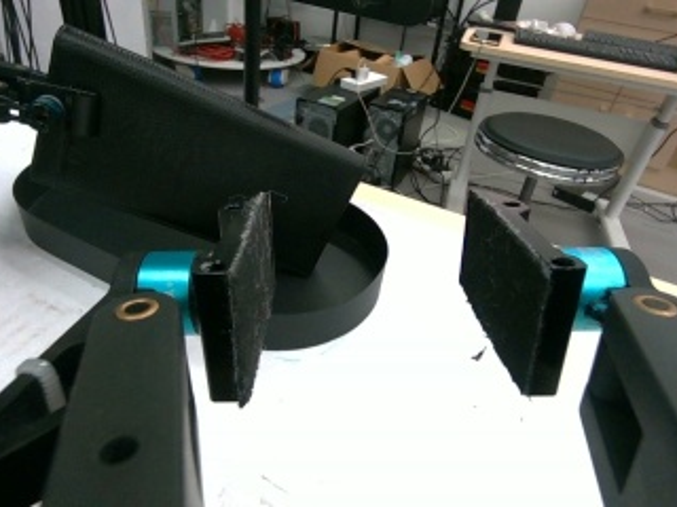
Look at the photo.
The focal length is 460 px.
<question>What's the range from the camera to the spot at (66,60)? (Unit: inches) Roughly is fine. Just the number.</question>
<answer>10</answer>
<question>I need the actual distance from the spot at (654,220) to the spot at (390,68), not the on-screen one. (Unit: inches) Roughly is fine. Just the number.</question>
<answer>55</answer>
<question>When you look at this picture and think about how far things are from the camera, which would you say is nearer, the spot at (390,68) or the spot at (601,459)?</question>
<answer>spot at (601,459)</answer>
